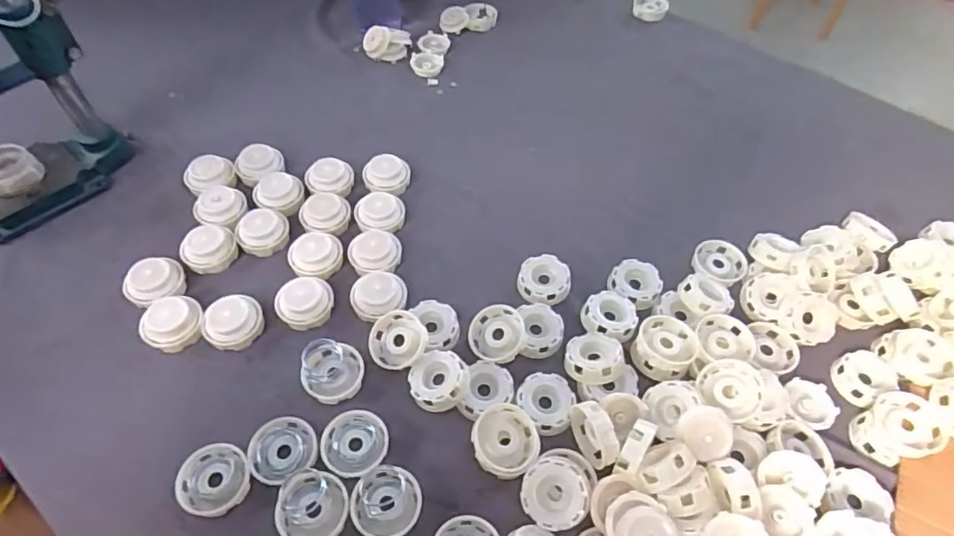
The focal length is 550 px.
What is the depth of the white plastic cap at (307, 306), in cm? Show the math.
Edges: (273, 303), (333, 303)
Actual size ≈ 6.6 cm
Size in pixels = 333 − 273 = 60 px
Distance from the camera = focal length × actual size ÷ size in pixels = 550 × 6.6 ÷ 60 = 60.5 cm
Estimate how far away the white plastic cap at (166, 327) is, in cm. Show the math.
Edges: (138, 324), (201, 324)
Actual size ≈ 6.7 cm
Size in pixels = 201 − 138 = 63 px
Distance from the camera = focal length × actual size ÷ size in pixels = 550 × 6.7 ÷ 63 = 58.5 cm
